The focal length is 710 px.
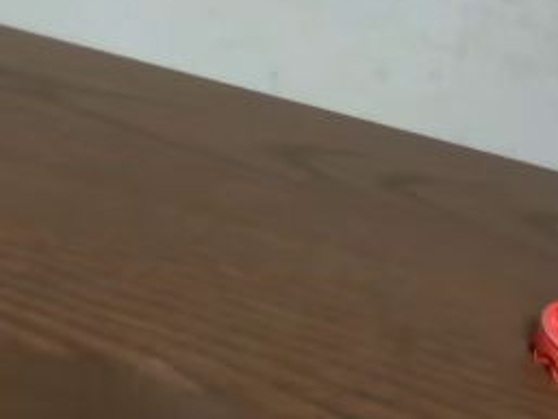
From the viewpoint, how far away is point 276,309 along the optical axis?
0.384 m

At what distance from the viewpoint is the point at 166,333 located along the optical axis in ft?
1.151

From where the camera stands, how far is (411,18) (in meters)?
0.563

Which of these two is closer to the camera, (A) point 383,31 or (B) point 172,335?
(B) point 172,335

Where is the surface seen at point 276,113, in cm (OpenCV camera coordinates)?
(-0.2, -7.9, 58.7)

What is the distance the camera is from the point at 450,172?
56.7 cm

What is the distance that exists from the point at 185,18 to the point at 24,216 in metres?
0.255

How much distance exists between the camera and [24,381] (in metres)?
0.309

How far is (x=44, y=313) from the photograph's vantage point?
1.131 feet

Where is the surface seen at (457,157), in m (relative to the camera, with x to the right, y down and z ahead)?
(0.150, -0.044, 0.592)

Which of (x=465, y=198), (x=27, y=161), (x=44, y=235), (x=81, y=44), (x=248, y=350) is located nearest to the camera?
(x=248, y=350)

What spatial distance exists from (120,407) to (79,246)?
0.115 m

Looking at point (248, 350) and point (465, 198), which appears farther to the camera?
point (465, 198)

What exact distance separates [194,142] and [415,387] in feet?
0.820

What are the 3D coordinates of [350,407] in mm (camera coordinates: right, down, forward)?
(34, 94, 336)

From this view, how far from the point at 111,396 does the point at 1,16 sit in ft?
1.390

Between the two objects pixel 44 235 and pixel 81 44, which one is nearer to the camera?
pixel 44 235

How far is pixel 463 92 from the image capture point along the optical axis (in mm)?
588

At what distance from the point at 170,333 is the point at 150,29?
1.084 ft

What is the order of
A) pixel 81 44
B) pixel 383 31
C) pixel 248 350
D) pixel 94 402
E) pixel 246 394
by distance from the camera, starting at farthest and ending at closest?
pixel 81 44
pixel 383 31
pixel 248 350
pixel 246 394
pixel 94 402

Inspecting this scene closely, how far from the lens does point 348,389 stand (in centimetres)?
34.5

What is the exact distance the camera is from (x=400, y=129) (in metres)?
0.614

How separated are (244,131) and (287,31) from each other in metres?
0.099
